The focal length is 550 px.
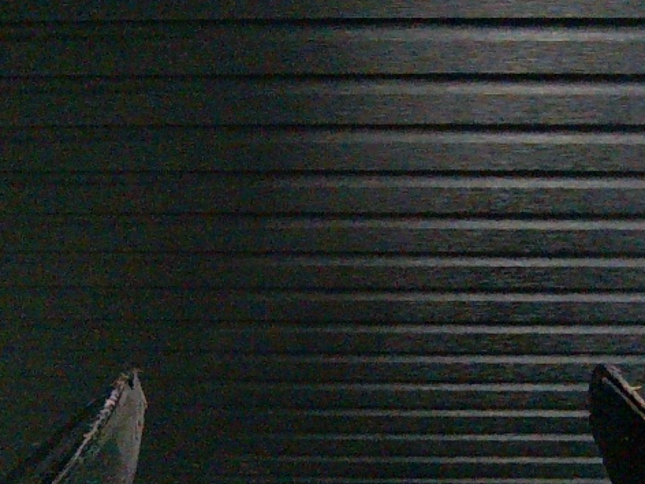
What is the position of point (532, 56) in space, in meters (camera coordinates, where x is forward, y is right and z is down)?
(0.247, 0.092, -0.081)

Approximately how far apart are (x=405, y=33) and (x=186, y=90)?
100mm

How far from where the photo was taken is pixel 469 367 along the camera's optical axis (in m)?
0.328

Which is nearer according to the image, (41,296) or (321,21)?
(321,21)

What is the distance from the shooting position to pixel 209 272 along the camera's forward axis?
298mm

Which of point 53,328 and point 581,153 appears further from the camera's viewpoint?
point 53,328

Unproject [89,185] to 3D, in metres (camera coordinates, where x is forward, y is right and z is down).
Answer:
(0.275, -0.116, -0.028)

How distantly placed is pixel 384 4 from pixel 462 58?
4.2 centimetres

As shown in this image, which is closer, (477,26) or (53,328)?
(477,26)

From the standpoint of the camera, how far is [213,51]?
0.244 meters

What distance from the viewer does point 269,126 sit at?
10.31 inches

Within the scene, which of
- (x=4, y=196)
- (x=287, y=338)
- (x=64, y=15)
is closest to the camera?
(x=64, y=15)

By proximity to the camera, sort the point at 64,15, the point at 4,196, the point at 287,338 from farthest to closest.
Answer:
the point at 287,338 → the point at 4,196 → the point at 64,15

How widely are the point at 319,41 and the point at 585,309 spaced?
0.672ft

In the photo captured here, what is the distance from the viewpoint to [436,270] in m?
0.298

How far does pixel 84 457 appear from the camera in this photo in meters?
0.076

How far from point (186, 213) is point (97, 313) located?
8.4 centimetres

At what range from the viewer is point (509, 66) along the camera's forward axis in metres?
0.249

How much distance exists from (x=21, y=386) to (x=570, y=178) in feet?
1.103

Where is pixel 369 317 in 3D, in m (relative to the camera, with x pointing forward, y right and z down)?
(0.313, 0.027, 0.043)

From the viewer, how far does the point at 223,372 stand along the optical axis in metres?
0.330

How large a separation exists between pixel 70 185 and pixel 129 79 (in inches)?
2.50

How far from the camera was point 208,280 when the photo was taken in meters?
0.300
